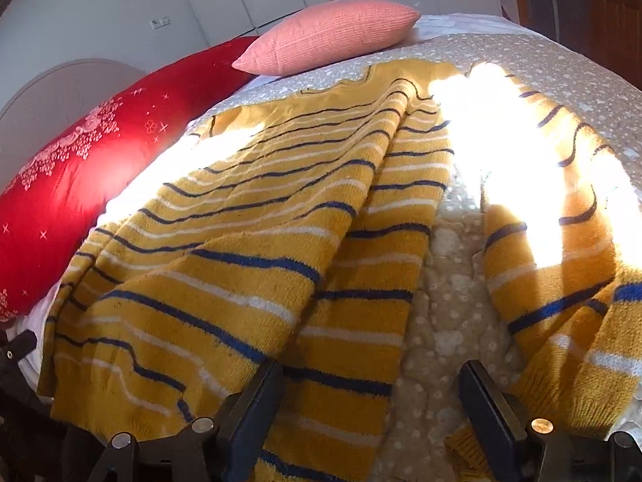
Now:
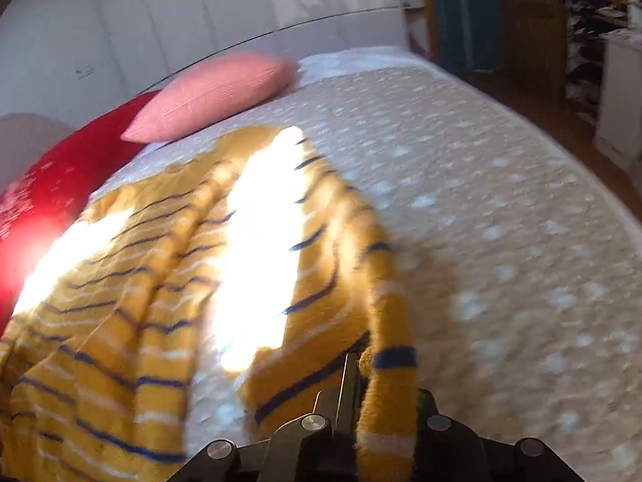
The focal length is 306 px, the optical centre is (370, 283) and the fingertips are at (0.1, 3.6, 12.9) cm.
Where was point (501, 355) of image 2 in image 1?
out of view
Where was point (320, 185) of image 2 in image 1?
[555, 115]
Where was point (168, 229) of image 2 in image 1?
[375, 128]
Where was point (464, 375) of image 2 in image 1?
out of view
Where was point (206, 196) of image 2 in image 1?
[404, 105]
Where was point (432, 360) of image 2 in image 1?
out of view
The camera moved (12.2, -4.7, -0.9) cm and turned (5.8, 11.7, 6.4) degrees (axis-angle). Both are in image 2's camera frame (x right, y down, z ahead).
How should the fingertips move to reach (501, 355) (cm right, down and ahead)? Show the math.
Match in image 1: out of view, so can't triangulate
Depth by eye ≈ 14.0 cm
Right of the camera ≈ 6.6 cm
Down from the camera ≈ 3.6 cm
From the fingertips = (right, down, depth) - fingertips = (6.6, 3.6, 14.0) - (0.1, 3.6, 12.9) = (6.5, 0.0, 1.1) cm
If I closed now, would that point be between the fingertips? no
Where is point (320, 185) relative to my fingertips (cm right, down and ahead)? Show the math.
Match in image 1: (555, 115)
Lens distortion: too large to triangulate
Depth by eye ≈ 20.4 cm
Right of the camera ≈ -3.5 cm
Down from the camera ≈ -6.8 cm
From the fingertips = (right, down, depth) - fingertips = (-3.5, -6.8, 20.4) - (0.1, 3.6, 12.9) = (-3.6, -10.4, 7.5) cm
If I closed now, would that point be between the fingertips? no
